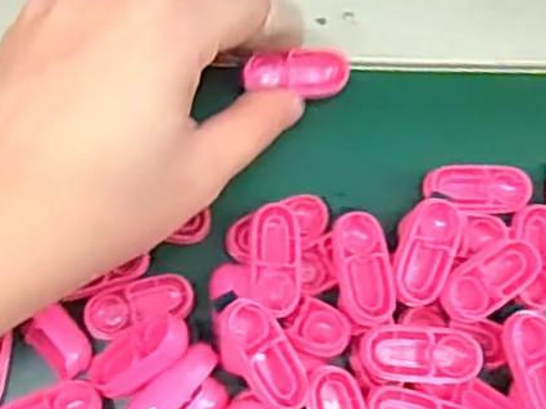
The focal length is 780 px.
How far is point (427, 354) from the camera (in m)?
0.228
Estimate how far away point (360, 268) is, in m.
0.237
